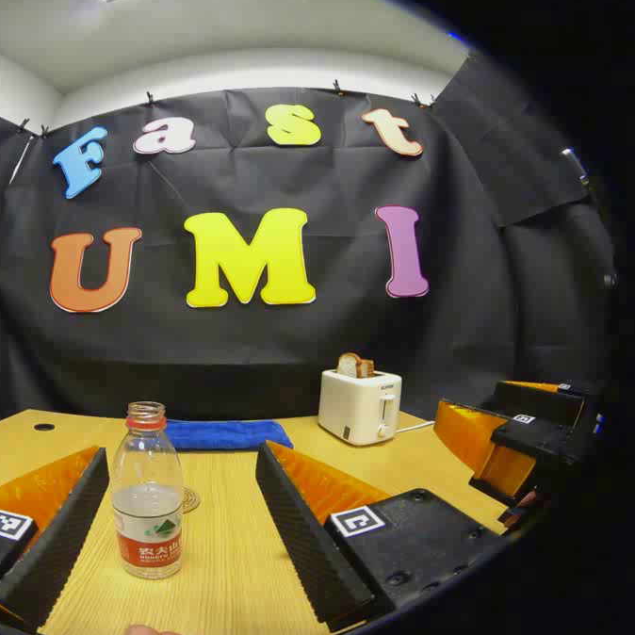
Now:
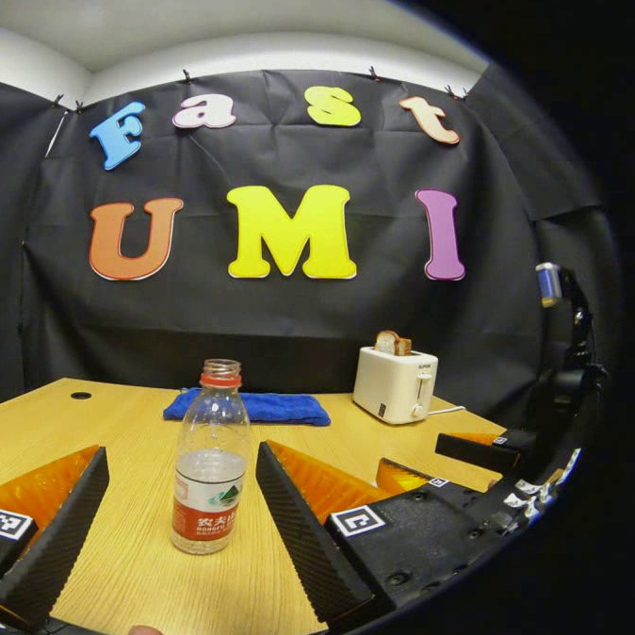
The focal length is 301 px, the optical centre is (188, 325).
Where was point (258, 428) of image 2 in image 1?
[220, 455]
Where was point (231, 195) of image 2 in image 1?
[188, 223]
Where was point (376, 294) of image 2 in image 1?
[336, 317]
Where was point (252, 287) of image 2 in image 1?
[211, 316]
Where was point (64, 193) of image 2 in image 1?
[26, 223]
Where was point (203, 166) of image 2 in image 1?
[162, 193]
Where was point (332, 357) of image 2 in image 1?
[295, 381]
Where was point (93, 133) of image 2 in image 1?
[56, 160]
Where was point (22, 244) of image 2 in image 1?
out of view
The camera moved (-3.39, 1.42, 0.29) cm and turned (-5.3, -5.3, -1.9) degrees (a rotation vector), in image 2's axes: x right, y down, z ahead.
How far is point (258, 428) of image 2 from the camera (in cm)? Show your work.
Same point in image 1: (220, 455)
Lens distortion: too large to triangulate
Depth ≈ 53.0 cm
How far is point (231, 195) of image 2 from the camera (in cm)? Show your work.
Same point in image 1: (188, 223)
Lens distortion: too large to triangulate
Depth ≈ 72.6 cm
